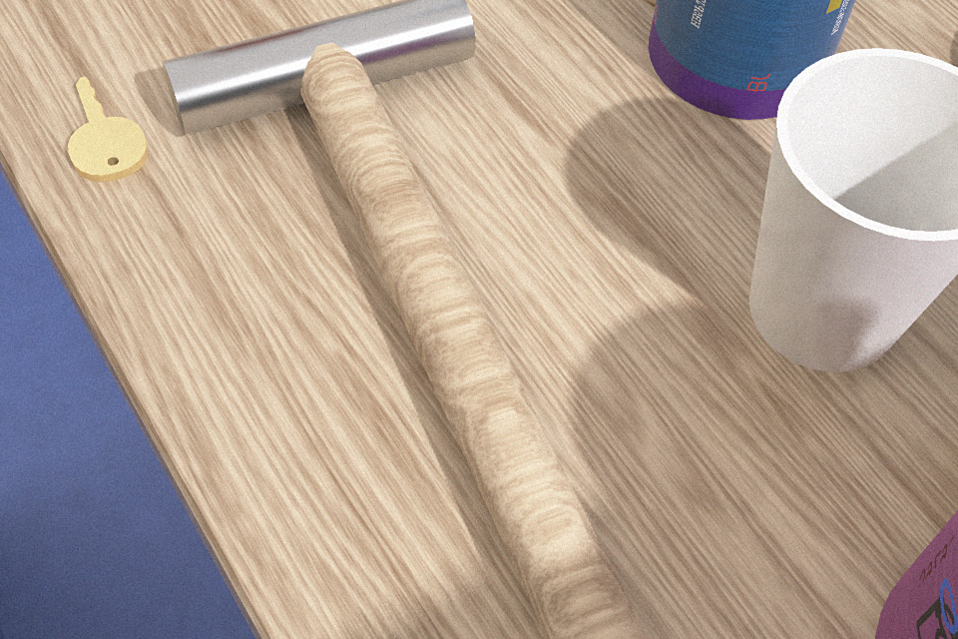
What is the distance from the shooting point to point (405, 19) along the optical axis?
1.454ft

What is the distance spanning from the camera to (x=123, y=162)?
0.431 meters

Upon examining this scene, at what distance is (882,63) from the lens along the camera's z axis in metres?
0.361

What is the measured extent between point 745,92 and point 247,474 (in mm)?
222

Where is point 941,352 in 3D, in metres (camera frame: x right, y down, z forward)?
(0.151, 0.011, 0.403)

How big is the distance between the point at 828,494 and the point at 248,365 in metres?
0.184

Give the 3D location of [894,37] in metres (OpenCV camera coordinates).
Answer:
(0.164, -0.111, 0.485)

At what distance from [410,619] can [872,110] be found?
20.5 cm

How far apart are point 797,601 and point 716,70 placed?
191mm

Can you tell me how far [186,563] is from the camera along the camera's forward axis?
127.8 centimetres

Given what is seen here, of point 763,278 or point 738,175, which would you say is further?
point 738,175

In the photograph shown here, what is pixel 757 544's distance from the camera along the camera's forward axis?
1.192ft

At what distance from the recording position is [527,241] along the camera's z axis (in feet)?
1.386

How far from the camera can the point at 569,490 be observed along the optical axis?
0.347m

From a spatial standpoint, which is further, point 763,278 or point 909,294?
point 763,278

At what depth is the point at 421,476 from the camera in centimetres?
37.2

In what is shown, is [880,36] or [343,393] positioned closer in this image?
[343,393]

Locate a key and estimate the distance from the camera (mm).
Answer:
(105, 142), 435 mm
